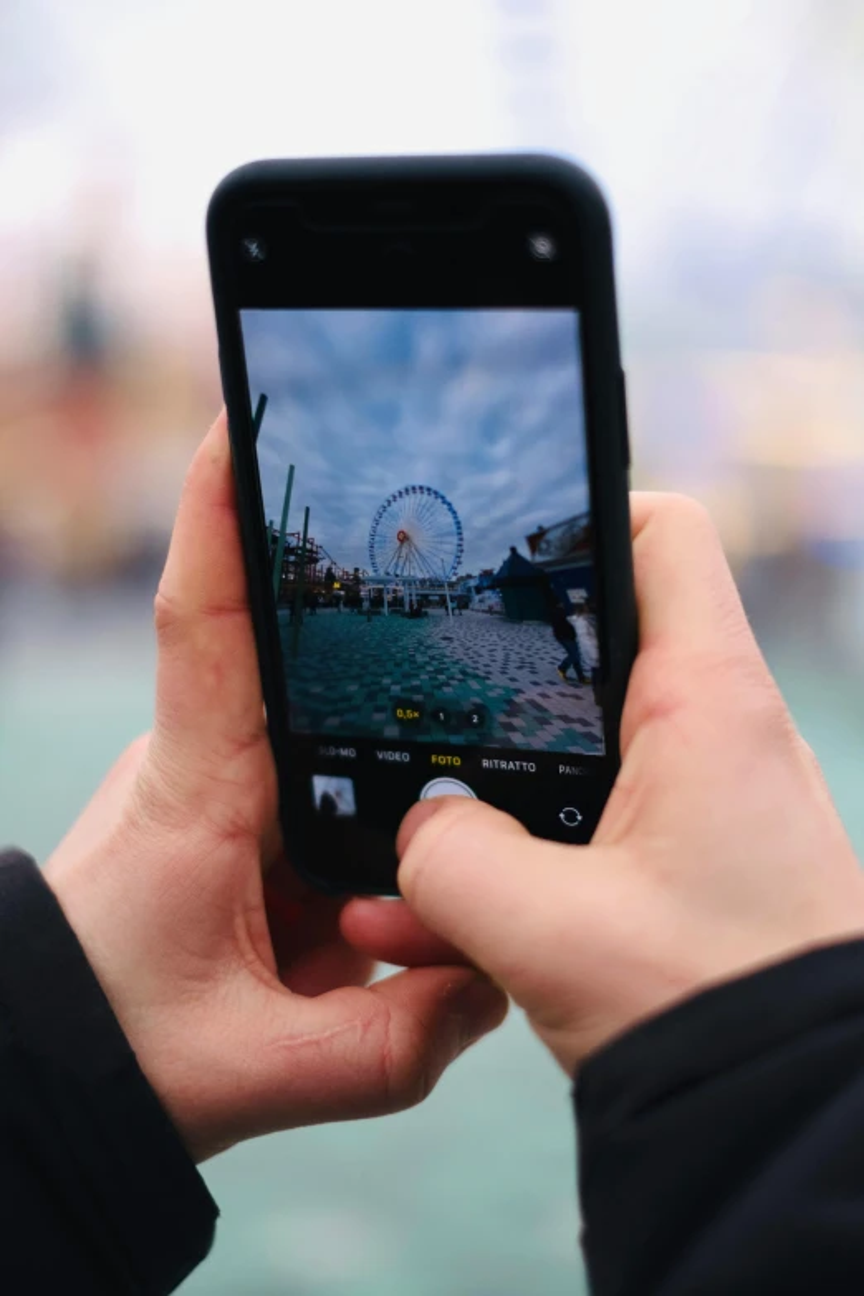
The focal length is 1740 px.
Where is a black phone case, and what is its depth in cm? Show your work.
Position in the image: (595, 393)
Edge pixels: (396, 159), (614, 760)
Apparent size = sqrt((614 - 396)^2 + (760 - 159)^2) = 639 px
True size: about 12.4 cm
Depth = focal length * true size / apparent size = 1740 * 12.4 / 639 = 33.8 cm
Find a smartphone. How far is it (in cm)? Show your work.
Position in the image: (427, 489)
Edge pixels: (393, 891), (408, 161)
Apparent size = sqrt((408 - 393)^2 + (891 - 161)^2) = 730 px
True size: about 14.9 cm
Depth = focal length * true size / apparent size = 1740 * 14.9 / 730 = 35.5 cm
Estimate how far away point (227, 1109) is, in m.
0.356
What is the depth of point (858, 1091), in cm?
26.8
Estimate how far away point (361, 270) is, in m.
0.346
